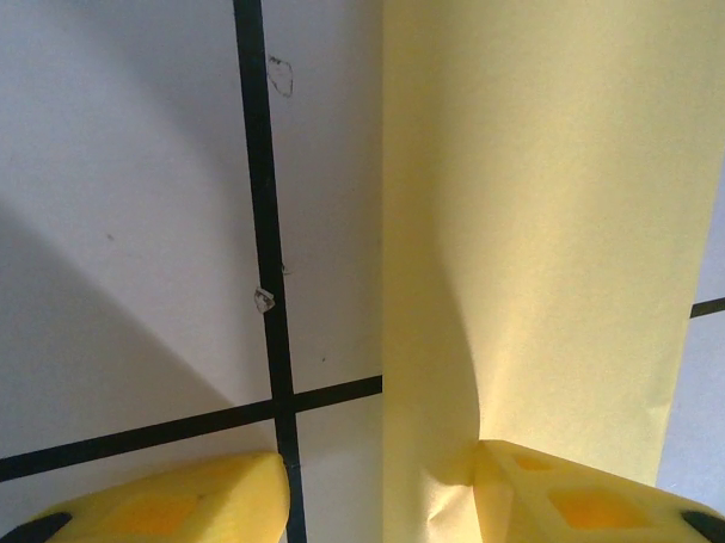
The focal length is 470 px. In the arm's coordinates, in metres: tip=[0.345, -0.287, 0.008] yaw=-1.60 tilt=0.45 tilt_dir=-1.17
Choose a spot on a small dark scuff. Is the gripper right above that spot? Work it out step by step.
Small dark scuff: pixel (278, 68)
Going straight down, the gripper lands at: (363, 452)
Error right in the picture ≈ -0.014 m
Error up in the picture ≈ 0.071 m
Picture right, in the arm's axes = (cos(yaw), sin(yaw)) = (cos(-1.60), sin(-1.60)) = (-0.029, -1.000)
Picture up, in the arm's axes = (-sin(yaw), cos(yaw)) = (1.000, -0.029)
Move = error right × picture right + error up × picture up = -0.014 × (-0.029, -1.000) + 0.071 × (1.000, -0.029) = (0.071, 0.012) m
Goal = tip + move = (0.345, -0.287) + (0.071, 0.012) = (0.416, -0.275) m
Length of the move = √(0.071² + 0.012²) = 0.072 m
Lined up (within 0.02 m)? 0.072 ≥ 0.02, so no
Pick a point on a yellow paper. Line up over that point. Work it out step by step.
Yellow paper: pixel (554, 130)
Going straight down, the gripper lands at: (363, 452)
Error right in the picture ≈ 0.036 m
Error up in the picture ≈ 0.063 m
Picture right, in the arm's axes = (cos(yaw), sin(yaw)) = (cos(-1.60), sin(-1.60)) = (-0.029, -1.000)
Picture up, in the arm's axes = (-sin(yaw), cos(yaw)) = (1.000, -0.029)
Move = error right × picture right + error up × picture up = 0.036 × (-0.029, -1.000) + 0.063 × (1.000, -0.029) = (0.062, -0.038) m
Goal = tip + move = (0.345, -0.287) + (0.062, -0.038) = (0.407, -0.325) m
Length of the move = √(0.062² + (-0.038)²) = 0.073 m
Already lined up (within 0.02 m)? 0.073 ≥ 0.02, so no
